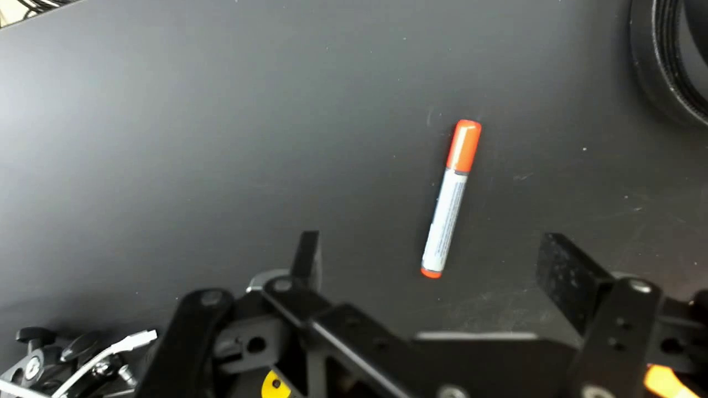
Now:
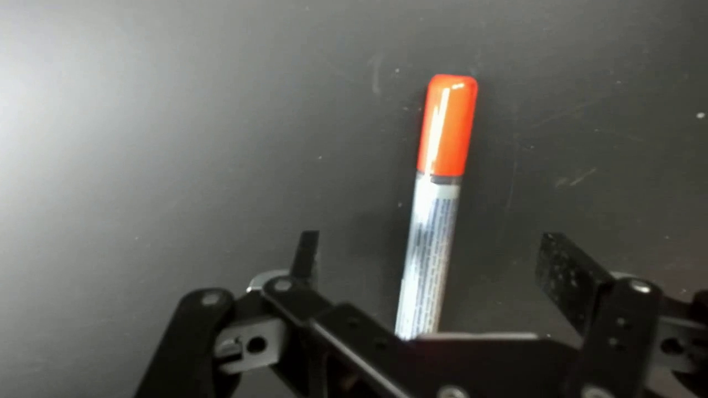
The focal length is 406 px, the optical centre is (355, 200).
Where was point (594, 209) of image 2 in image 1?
[531, 193]
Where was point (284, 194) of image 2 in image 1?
[370, 174]
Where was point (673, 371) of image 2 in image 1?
on the gripper
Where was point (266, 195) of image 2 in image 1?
[361, 174]
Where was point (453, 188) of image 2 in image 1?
[465, 178]
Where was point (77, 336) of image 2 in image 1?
[232, 250]
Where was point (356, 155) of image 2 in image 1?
[413, 156]
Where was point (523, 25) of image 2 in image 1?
[505, 98]
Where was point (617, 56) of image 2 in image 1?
[547, 118]
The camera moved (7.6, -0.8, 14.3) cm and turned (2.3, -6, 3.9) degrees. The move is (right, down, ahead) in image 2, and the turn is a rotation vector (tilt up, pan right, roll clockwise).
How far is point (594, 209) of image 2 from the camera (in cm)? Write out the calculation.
Match in image 1: (531, 193)
Lens distortion: small
Corrected for the turn = (531, 193) rotated by (-2.3, 6, -3.9) degrees = (584, 195)
Disparity in y = 195 − 209 = -14 px
Pixels from centre = 195 − 200 = -5 px
Depth = (focal length × move down − pixels from centre × move ahead) ÷ disparity = (406 × (-0.8) − (-5) × 14.3) ÷ (-14) = (-324.8 − (-71.5)) ÷ (-14) = -253.3 ÷ (-14) = 18.1 cm
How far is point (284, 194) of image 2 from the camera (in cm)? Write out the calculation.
Match in image 1: (370, 174)
Lens distortion: small
Corrected for the turn = (370, 174) rotated by (-2.3, 6, -3.9) degrees = (412, 188)
Disparity in x = 412 − 284 = 128 px
Pixels from centre = 412 − 355 = 57 px
Depth = (focal length × move right − pixels from centre × move ahead) ÷ disparity = (406 × 7.6 − 57 × 14.3) ÷ 128 = (3085.6 − 815.1) ÷ 128 = 2270.5 ÷ 128 = 17.7 cm
